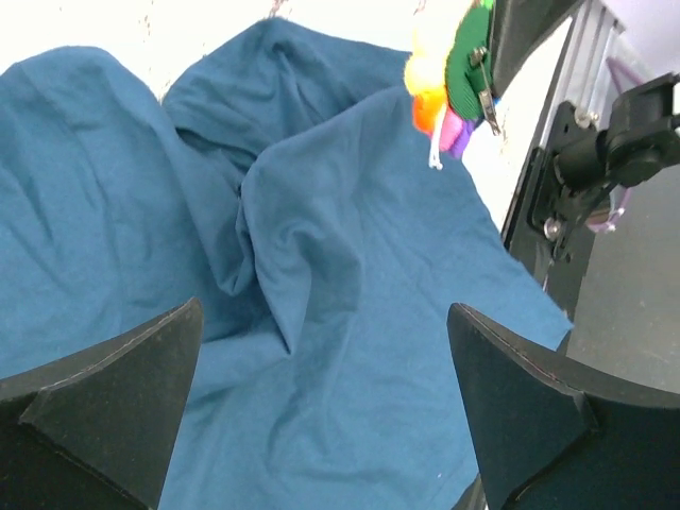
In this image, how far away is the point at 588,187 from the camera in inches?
19.34

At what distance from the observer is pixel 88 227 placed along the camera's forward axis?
289mm

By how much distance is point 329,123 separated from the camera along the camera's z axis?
286 mm

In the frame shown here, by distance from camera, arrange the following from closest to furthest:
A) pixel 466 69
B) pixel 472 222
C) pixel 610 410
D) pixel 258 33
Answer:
pixel 610 410, pixel 466 69, pixel 258 33, pixel 472 222

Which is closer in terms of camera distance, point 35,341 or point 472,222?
point 35,341

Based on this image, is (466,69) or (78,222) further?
(78,222)

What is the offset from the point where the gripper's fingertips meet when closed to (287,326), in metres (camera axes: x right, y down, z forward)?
(-0.027, 0.021, 0.099)

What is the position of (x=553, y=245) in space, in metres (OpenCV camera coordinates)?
(0.253, -0.017, 0.500)

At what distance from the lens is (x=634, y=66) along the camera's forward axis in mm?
645

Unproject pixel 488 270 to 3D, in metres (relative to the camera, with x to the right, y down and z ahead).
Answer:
(0.156, 0.011, 0.448)

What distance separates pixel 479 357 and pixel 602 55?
689 millimetres

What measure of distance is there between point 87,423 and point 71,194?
260 millimetres

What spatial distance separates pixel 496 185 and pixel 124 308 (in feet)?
1.306

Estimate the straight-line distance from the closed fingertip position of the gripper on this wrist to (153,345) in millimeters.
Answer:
59

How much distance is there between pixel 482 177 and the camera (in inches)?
18.52

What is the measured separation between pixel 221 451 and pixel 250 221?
17.8 cm

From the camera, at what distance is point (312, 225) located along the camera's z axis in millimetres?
276

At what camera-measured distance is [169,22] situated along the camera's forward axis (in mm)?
340

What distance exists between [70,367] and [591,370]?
0.111 meters

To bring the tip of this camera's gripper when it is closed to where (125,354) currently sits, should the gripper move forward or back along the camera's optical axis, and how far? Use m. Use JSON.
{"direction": "back", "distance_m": 0.053}

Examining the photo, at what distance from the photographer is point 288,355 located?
9.81 inches

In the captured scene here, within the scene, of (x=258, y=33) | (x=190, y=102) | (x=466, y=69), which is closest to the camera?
(x=466, y=69)

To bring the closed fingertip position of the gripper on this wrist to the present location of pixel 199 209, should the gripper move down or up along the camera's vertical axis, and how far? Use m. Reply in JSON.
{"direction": "up", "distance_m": 0.053}

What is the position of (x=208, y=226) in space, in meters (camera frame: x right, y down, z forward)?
(-0.092, -0.023, 0.285)

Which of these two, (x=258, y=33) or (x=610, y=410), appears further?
(x=258, y=33)

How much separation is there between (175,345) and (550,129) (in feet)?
1.806

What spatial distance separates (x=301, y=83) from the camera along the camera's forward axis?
14.79 inches
